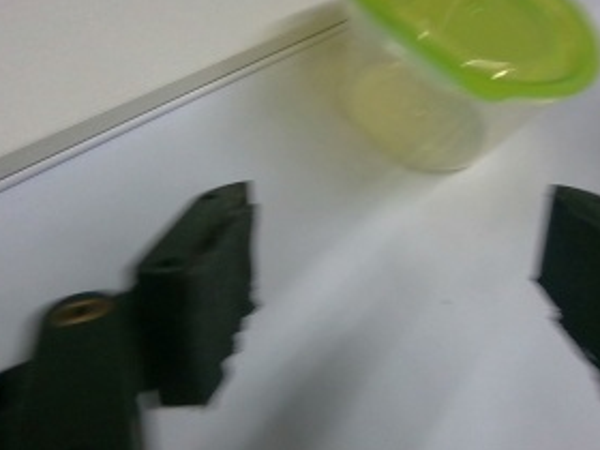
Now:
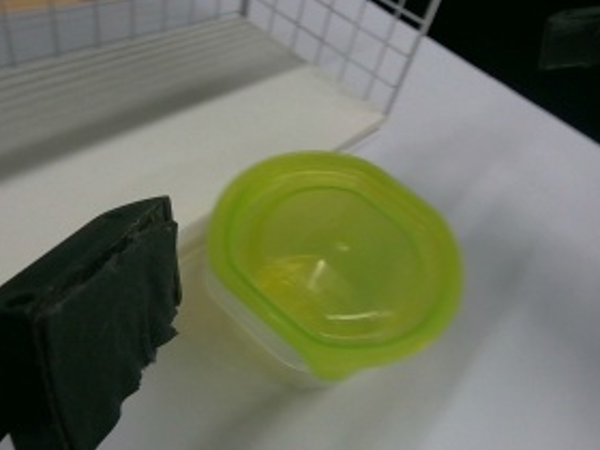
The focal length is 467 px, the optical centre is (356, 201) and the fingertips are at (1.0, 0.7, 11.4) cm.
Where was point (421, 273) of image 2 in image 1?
[554, 44]
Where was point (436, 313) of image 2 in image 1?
[579, 71]
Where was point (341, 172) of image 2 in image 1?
out of view
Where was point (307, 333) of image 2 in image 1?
[455, 63]
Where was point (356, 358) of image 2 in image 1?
[510, 89]
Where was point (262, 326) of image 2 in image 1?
[408, 52]
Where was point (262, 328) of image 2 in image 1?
[408, 55]
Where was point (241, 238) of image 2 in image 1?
out of view
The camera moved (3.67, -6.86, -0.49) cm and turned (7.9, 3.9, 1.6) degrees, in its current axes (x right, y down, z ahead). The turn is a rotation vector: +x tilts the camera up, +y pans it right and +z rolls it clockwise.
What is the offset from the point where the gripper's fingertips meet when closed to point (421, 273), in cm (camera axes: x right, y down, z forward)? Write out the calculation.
Match in image 1: (554, 44)
Lens distortion: small
Without the rotation = (554, 44) rotated by (-7.9, -3.9, -1.6) degrees = (508, 111)
Disparity in y = 111 - 273 = -162 px
Pixels from centre = 111 - 201 = -90 px
Depth = (focal length * move down - pixels from centre * move ahead) / disparity = (467 * (-6.86) - (-90) * (-0.49)) / (-162) = (-3203.62 - 44.1) / (-162) = -3247.72 / (-162) = 20.0 cm
Right of the camera = (x - centre x) * depth / focal length = (421 - 356) * 20.0 / 467 = 2.8 cm
Down from the camera = (y - centre y) * depth / focal length = (273 - 201) * 20.0 / 467 = 3.1 cm
Offset = (right, down, depth) - fingertips = (2.8, 3.1, 20.0) - (1.0, 0.7, 11.4) = (1.8, 2.4, 8.6) cm
Between the fingers? no
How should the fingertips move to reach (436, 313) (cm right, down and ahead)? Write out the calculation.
Match in image 1: (579, 71)
Lens distortion: small
Without the rotation = (579, 71) rotated by (-7.9, -3.9, -1.6) degrees = (533, 136)
Disparity in y = 136 - 313 = -177 px
Pixels from centre = 136 - 201 = -65 px
Depth = (focal length * move down - pixels from centre * move ahead) / disparity = (467 * (-6.86) - (-65) * (-0.49)) / (-177) = (-3203.62 - 31.85) / (-177) = -3235.47 / (-177) = 18.3 cm
Right of the camera = (x - centre x) * depth / focal length = (436 - 356) * 18.3 / 467 = 3.1 cm
Down from the camera = (y - centre y) * depth / focal length = (313 - 201) * 18.3 / 467 = 4.4 cm
Offset = (right, down, depth) - fingertips = (3.1, 4.4, 18.3) - (1.0, 0.7, 11.4) = (2.1, 3.7, 6.9) cm
Between the fingers? no
